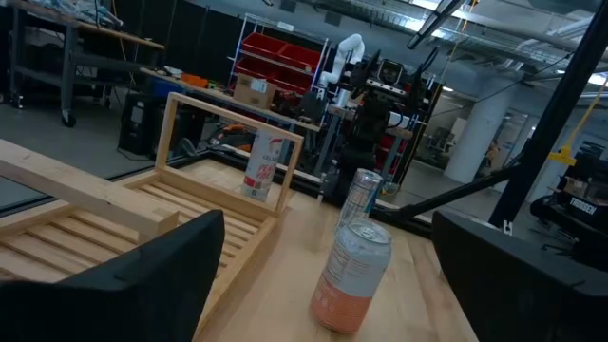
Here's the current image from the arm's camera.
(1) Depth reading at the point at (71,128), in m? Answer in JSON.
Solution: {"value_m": 2.89}
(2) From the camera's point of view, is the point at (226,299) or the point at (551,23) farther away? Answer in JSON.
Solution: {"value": "point at (551,23)"}
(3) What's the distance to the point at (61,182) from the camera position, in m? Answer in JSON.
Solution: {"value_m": 0.15}
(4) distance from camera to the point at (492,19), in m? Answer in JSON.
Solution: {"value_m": 3.81}
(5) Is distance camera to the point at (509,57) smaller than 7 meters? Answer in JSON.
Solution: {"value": true}
